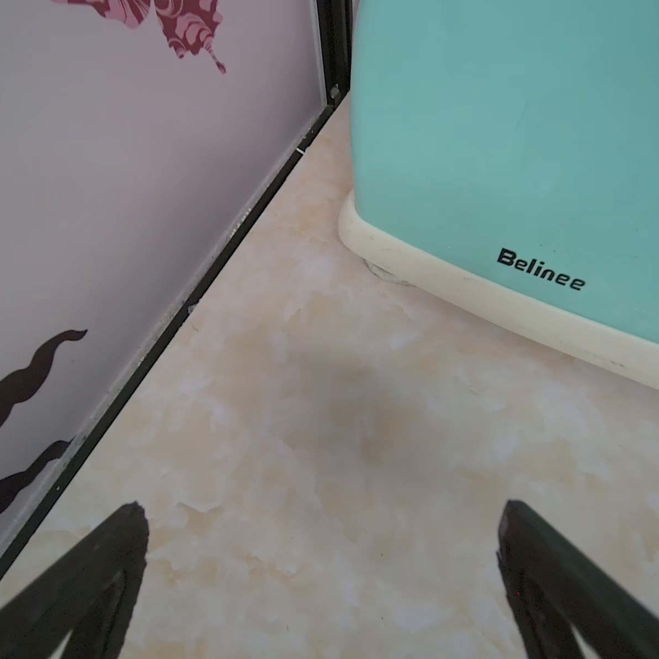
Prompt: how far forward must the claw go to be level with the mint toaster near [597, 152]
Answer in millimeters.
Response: About 80 mm

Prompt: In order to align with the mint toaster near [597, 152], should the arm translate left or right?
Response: Right

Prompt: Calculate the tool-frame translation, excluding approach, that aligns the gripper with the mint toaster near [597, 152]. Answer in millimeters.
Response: 101 mm right; 79 mm up

